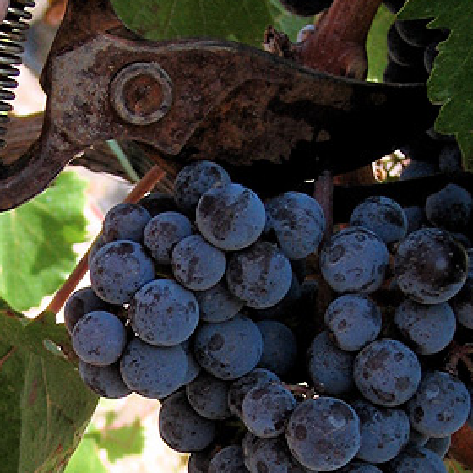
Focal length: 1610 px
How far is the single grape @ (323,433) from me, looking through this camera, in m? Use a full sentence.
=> The camera sees the single grape @ (323,433) at a depth of 0.274 metres.
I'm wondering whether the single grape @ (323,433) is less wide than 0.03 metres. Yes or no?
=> yes
